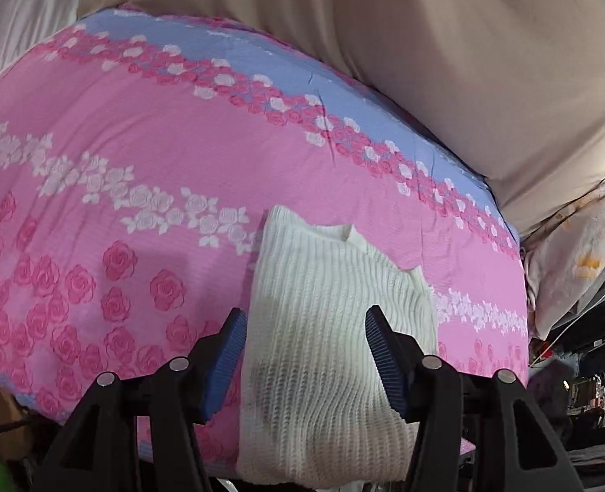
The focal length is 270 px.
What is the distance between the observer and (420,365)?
0.245 feet

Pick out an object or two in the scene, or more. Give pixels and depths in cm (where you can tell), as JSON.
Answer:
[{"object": "pale pillow", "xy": [579, 255]}, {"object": "pink rose-print cover", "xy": [132, 177], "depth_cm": 24.8}, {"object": "folded cream knit sweater", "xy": [327, 342], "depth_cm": 21.3}, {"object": "beige curtain", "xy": [436, 47], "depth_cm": 38.3}]

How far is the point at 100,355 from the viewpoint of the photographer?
171 mm

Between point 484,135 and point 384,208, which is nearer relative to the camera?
point 384,208

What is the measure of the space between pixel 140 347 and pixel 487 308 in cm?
62.8

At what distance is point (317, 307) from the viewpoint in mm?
231

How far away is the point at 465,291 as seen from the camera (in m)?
0.46

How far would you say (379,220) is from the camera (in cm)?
40.7

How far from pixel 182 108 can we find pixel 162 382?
36.8 centimetres

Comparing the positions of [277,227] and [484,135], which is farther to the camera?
[484,135]

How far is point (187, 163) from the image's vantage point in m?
0.29

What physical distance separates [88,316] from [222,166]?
23.2cm

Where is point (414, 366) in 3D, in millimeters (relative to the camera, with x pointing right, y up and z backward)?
(37, -40, -76)

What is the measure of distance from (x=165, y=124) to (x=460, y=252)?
584mm

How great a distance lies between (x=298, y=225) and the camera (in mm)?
291

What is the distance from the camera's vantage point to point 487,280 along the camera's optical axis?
52.1 cm

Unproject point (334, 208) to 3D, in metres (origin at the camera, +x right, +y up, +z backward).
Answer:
(0.045, 0.052, -0.371)

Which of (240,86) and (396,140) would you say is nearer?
(240,86)
